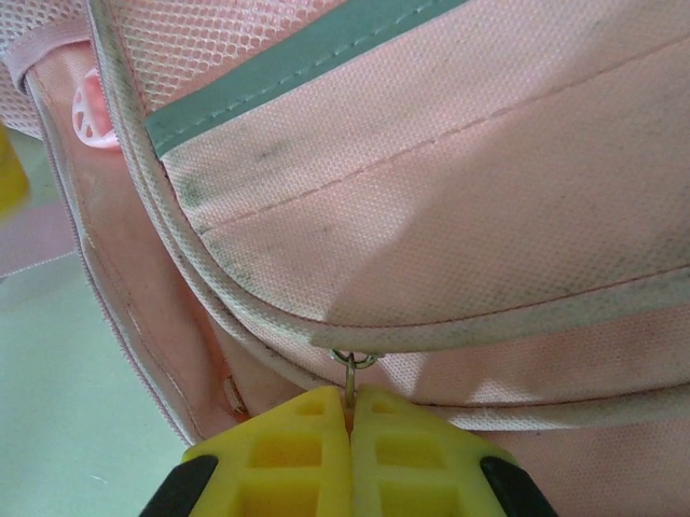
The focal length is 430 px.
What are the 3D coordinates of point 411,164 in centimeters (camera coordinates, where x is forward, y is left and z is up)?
(8.6, -1.4, 1.9)

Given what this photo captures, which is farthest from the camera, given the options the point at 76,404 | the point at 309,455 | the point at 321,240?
the point at 76,404

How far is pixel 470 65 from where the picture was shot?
3.17 inches

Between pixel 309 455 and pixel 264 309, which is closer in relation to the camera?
pixel 309 455

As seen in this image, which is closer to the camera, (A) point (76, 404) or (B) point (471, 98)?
(B) point (471, 98)

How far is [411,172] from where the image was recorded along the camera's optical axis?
0.086 m

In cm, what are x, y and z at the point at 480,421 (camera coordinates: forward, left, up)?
(9.3, -3.0, -3.6)

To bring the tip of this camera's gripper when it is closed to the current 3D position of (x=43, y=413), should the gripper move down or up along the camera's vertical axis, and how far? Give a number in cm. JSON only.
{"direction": "down", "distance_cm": 3.2}

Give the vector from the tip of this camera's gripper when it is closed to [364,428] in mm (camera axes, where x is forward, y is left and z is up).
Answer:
(-22, -2, 5)

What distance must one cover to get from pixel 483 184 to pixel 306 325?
4.7 cm

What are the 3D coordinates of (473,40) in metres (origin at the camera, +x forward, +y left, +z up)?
(0.080, -0.025, 0.041)

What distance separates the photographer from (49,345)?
181 mm

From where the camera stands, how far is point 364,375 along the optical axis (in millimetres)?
101

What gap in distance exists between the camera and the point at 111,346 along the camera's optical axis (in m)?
0.177

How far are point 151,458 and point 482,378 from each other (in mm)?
143

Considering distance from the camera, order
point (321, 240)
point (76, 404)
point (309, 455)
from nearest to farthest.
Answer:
point (309, 455) < point (321, 240) < point (76, 404)

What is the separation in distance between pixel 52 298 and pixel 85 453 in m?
0.067

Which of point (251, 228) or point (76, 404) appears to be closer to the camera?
point (251, 228)

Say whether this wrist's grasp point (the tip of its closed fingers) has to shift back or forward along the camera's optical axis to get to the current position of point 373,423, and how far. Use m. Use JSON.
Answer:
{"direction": "back", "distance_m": 0.020}

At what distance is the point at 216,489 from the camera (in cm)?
5.6

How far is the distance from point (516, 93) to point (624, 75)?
0.018 meters

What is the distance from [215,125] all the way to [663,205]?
0.299 ft

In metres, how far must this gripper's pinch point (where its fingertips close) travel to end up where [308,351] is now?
0.016

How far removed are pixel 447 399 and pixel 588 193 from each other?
53mm

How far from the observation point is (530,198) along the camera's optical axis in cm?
8.1

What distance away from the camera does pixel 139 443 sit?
17.1 cm

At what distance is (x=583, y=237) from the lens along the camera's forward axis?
80 millimetres
